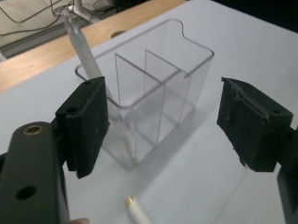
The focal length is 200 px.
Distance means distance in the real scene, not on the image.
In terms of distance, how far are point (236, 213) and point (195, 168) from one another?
0.183ft

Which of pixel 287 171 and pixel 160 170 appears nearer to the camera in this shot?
pixel 287 171

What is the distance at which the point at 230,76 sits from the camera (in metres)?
0.321

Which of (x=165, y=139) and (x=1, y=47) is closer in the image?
(x=165, y=139)

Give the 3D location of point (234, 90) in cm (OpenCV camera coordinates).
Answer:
(4.2, -1.1, 10.0)

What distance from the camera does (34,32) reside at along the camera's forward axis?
5.024ft

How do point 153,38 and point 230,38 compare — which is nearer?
point 153,38

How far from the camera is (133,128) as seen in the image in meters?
0.159

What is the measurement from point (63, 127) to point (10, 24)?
1948 millimetres

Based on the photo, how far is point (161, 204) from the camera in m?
0.194

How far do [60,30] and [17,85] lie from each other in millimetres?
1491

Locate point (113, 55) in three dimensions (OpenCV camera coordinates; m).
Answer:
(-0.032, -0.051, 0.184)

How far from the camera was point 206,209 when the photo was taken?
0.193m

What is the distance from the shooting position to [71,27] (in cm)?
14.2

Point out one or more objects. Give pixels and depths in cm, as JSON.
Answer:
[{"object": "organizer", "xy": [158, 93], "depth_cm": 15.7}]

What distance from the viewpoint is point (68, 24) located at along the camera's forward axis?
0.142 metres

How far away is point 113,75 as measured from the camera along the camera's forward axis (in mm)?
196

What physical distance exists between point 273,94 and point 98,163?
0.871 feet
